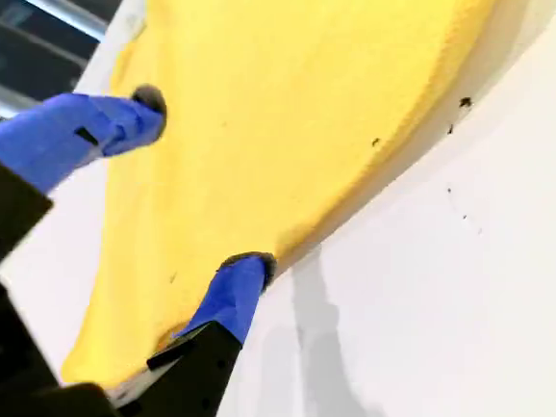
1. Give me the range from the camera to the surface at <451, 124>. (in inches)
approximately 5.0 in
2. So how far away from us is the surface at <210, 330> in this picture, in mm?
approximately 101 mm
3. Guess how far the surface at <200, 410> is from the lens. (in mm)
approximately 86 mm
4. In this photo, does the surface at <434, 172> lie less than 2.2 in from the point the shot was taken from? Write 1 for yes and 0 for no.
0
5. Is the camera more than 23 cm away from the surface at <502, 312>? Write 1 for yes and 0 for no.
0
